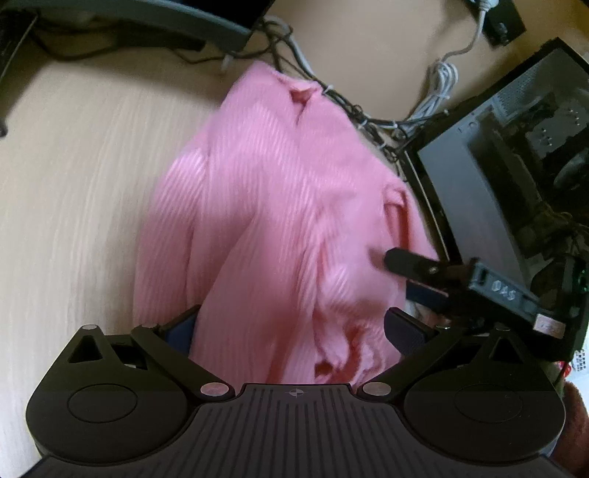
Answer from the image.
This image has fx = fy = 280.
Would you say the pale wood worktop at (74, 177) lies more than 9 inches from where the camera is? True or false? false
how far away is point (125, 214) from the camera in this shot 5.8 inches
Tell me which of point (337, 25) and point (220, 97) is more distant from the lens. point (337, 25)
